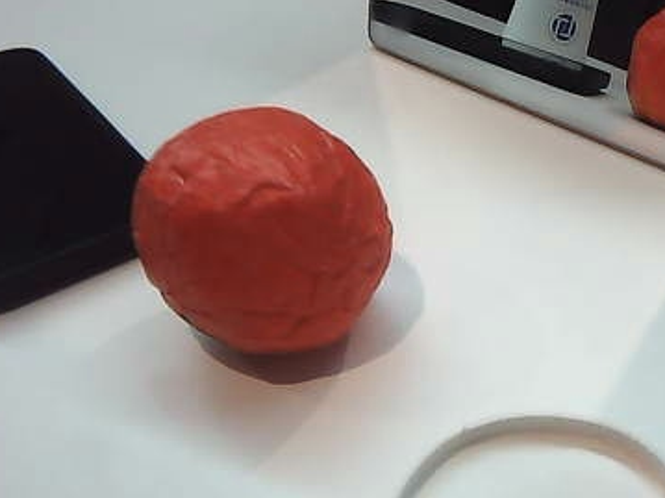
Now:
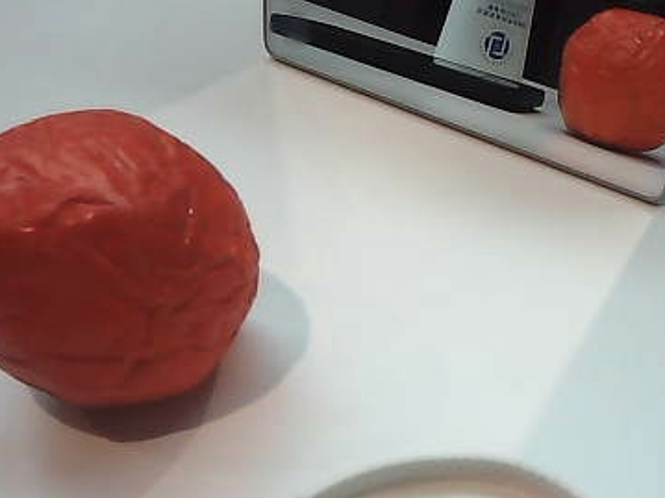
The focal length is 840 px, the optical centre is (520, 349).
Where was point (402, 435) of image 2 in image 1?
[508, 388]
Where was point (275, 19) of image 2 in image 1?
[378, 7]
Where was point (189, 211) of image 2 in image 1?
[347, 197]
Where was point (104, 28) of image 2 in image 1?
[220, 12]
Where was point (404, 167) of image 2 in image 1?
[497, 151]
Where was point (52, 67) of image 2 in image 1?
[178, 49]
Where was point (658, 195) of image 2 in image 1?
out of view
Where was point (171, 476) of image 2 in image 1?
[320, 414]
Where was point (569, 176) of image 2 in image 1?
[645, 164]
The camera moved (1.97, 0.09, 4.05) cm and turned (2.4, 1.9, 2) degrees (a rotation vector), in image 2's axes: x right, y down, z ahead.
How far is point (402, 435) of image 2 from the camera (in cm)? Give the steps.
Same point in image 1: (508, 388)
Lens distortion: small
With the camera's turn undone = (508, 388) rotated by (-2.4, -1.9, -2) degrees = (482, 424)
Parallax in x = 482 - 402 = 80 px
Pixels from centre = 482 - 520 = -38 px
Depth = (focal length * move right - pixels from centre * move ahead) / parallax = (840 * 1.97 - (-38) * 4.05) / 80 = (1654.8 - (-153.9)) / 80 = 1808.7 / 80 = 22.6 cm
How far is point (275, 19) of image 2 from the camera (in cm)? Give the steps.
Same point in image 1: (378, 7)
Lens distortion: small
With the camera's turn undone = (378, 7) rotated by (-2.4, -1.9, -2) degrees = (341, 51)
Parallax in x = 341 - 275 = 66 px
Pixels from centre = 341 - 520 = -179 px
Depth = (focal length * move right - pixels from centre * move ahead) / parallax = (840 * 1.97 - (-179) * 4.05) / 66 = (1654.8 - (-724.95)) / 66 = 2379.75 / 66 = 36.1 cm
